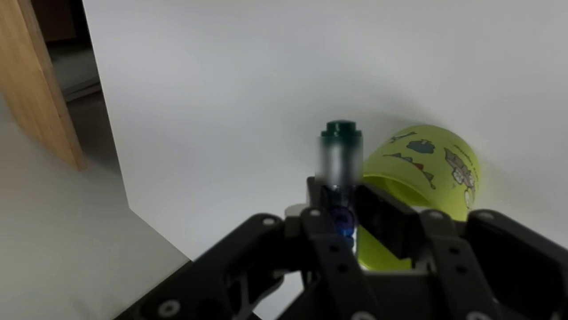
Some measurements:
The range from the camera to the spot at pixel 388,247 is 133 millimeters.
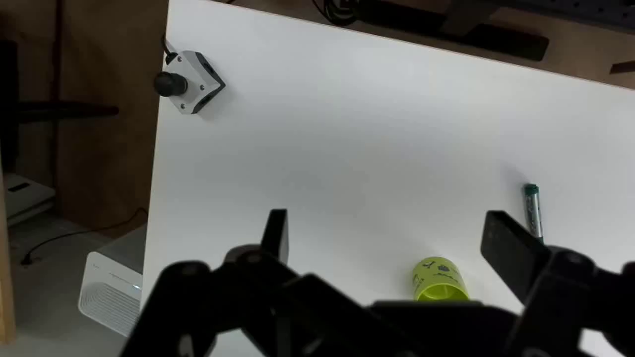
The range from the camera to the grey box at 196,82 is 601 millimeters.
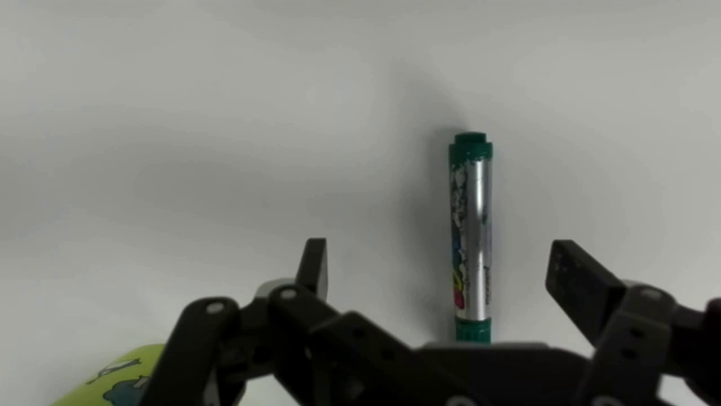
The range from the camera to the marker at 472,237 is 189 millimeters.
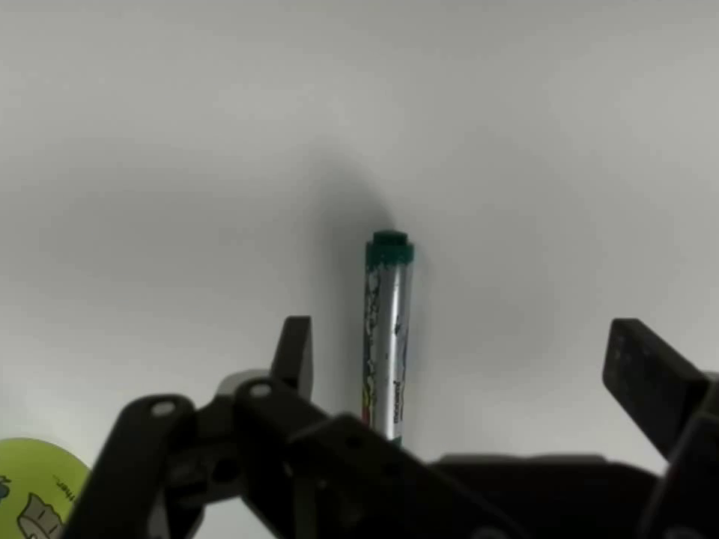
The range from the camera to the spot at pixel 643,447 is 242 millimeters.
